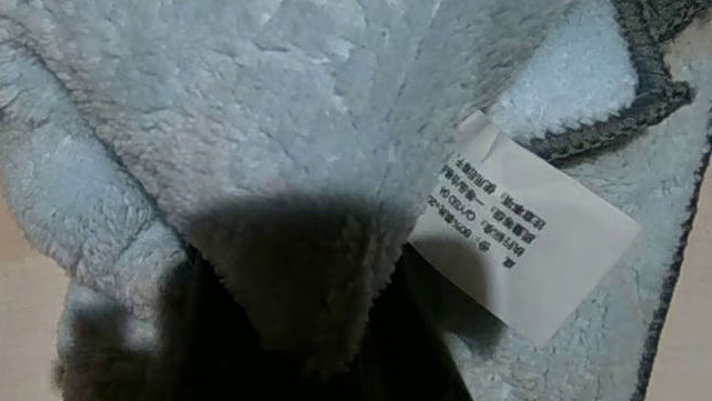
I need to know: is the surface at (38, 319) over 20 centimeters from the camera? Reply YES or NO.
NO
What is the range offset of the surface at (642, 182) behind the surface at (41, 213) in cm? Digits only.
3.5
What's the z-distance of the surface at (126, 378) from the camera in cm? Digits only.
11.5
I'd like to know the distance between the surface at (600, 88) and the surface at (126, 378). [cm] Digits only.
9.7
